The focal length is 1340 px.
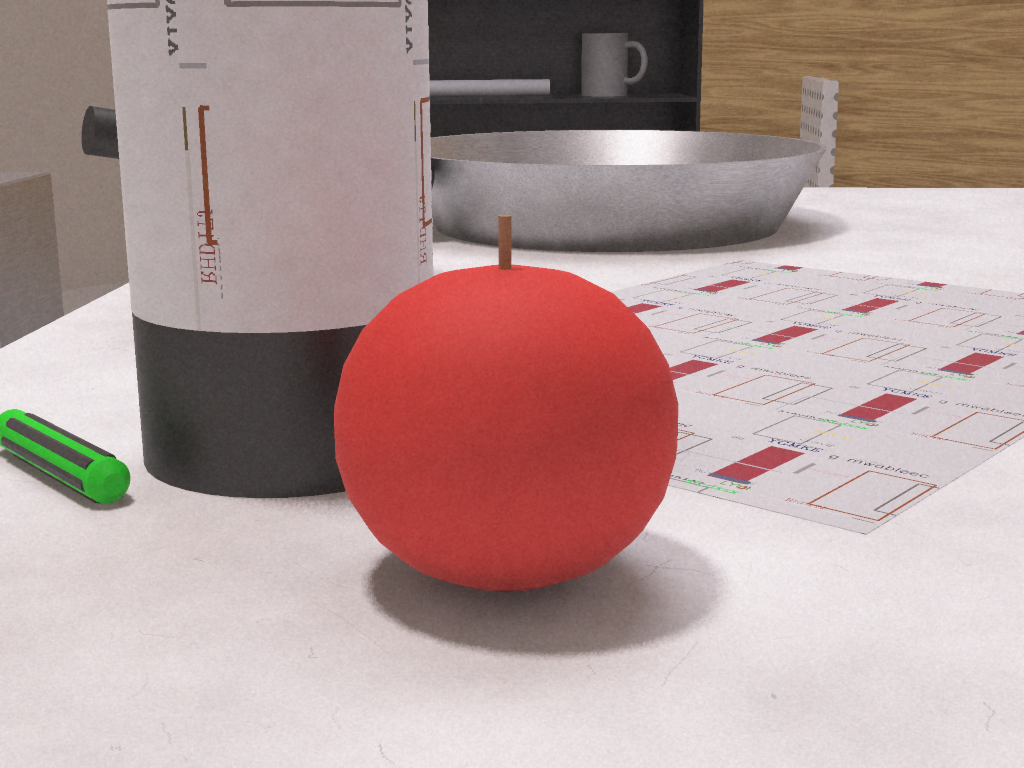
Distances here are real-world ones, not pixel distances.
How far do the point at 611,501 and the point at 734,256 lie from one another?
1.415ft

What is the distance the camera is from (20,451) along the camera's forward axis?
0.336 meters

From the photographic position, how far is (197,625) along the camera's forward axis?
0.818 feet

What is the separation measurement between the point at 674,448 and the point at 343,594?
71mm

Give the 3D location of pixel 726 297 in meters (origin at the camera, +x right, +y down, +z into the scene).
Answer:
(0.088, -0.036, 0.552)

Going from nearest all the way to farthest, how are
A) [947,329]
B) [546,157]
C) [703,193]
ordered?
[947,329] < [703,193] < [546,157]

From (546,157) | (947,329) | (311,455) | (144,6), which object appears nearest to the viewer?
(144,6)

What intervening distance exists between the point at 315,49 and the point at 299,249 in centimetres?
4.4

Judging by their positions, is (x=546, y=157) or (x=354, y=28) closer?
(x=354, y=28)

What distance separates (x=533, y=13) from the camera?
2.134 meters

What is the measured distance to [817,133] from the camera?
3543 mm

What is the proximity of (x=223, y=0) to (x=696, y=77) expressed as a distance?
71.32 inches

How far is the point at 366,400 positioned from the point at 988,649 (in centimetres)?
11.9

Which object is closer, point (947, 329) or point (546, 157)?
point (947, 329)

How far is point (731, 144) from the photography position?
2.711 ft

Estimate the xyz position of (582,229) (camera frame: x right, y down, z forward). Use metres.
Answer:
(0.035, -0.076, 0.661)

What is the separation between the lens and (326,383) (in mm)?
313

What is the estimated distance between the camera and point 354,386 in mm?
247

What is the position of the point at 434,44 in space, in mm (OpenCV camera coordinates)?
(-123, -541, 2138)

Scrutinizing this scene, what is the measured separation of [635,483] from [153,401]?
138mm

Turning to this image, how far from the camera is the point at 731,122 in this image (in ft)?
14.320

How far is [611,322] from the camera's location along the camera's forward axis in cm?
24.6
